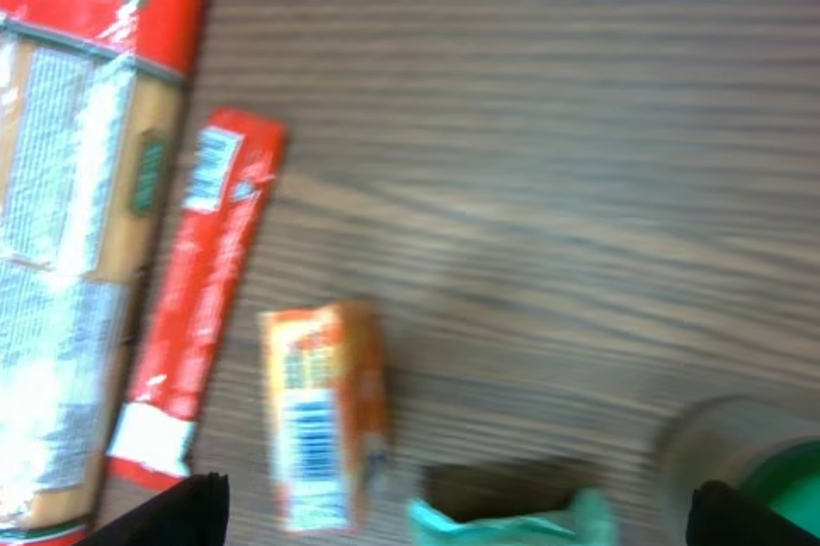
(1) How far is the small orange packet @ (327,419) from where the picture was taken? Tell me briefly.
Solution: Around 6.9in.
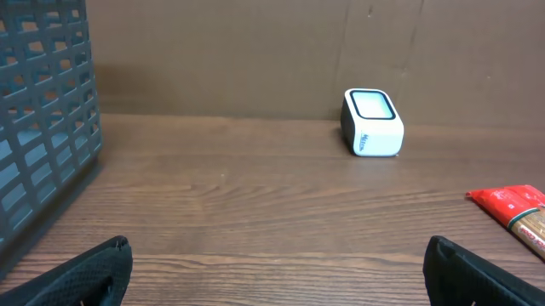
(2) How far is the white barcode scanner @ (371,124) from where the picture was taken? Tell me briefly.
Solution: Around 18.7in.
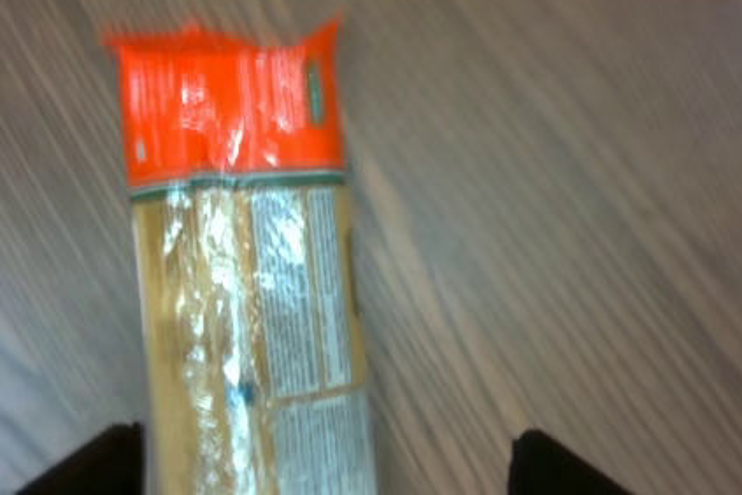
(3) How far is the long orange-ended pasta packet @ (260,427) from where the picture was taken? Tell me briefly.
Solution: Around 7.8in.
